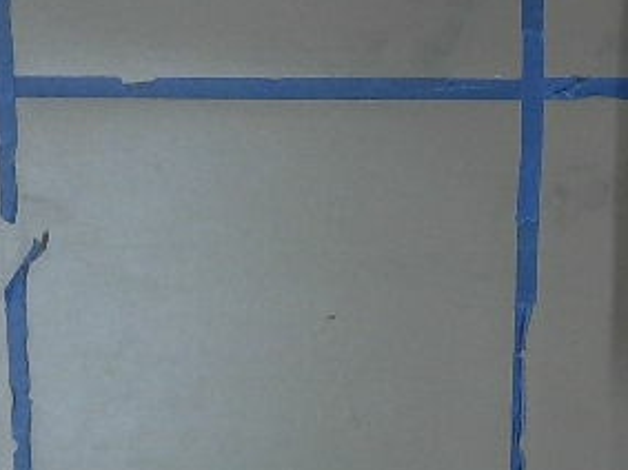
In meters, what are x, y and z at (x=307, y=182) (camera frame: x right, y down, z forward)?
(-0.003, -0.025, 0.489)

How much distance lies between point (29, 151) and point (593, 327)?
0.280 metres

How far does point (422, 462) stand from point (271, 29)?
221mm

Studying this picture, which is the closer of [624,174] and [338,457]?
[624,174]

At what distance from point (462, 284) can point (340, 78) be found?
113 mm

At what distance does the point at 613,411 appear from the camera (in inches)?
19.37

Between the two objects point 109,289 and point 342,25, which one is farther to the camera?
point 109,289

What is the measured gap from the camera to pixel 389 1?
468mm

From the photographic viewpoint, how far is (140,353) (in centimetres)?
51.6

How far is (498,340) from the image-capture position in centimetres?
49.2

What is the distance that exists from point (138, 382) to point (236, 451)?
0.058 meters

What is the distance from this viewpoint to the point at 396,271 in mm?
492

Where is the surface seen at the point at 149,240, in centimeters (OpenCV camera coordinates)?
(-7.7, 0.2, 50.4)

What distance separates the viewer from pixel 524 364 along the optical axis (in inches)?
19.41

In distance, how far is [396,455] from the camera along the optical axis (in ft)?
1.674

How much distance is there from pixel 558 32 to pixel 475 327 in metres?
0.145

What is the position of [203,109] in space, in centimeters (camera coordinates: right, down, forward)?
(-5.1, -5.9, 48.8)

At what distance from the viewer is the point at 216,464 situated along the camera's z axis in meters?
0.523

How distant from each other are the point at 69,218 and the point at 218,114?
0.088 meters

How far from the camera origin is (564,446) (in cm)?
49.8

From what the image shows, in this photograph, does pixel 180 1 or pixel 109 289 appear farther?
pixel 109 289
